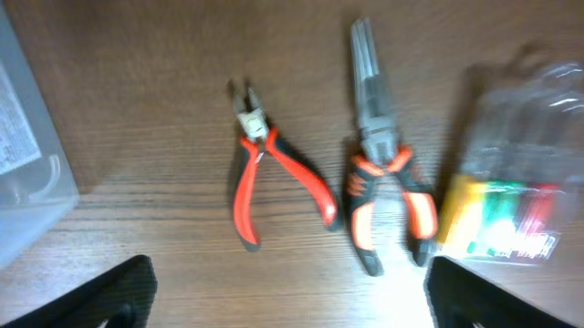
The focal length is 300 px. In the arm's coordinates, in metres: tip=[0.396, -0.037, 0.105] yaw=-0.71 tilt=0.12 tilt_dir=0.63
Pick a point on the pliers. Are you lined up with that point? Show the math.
Pliers: pixel (260, 139)
Going straight down, the gripper lands at: (285, 171)
Offset right in the image ≈ -0.015 m
Offset up in the image ≈ 0.020 m
Image right, in the arm's axes = (cos(yaw), sin(yaw)) = (cos(-0.71), sin(-0.71)) = (0.758, -0.652)
Image up, in the arm's axes = (-sin(yaw), cos(yaw)) = (0.652, 0.758)
Move = offset right × image right + offset up × image up = -0.015 × (0.758, -0.652) + 0.020 × (0.652, 0.758) = (0.002, 0.025) m
Target = tip + move = (0.396, -0.037) + (0.002, 0.025) = (0.398, -0.012) m
Length of the move = √(0.002² + 0.025²) = 0.025 m
Lined up (within 0.02 m)? 0.025 ≥ 0.02, so no
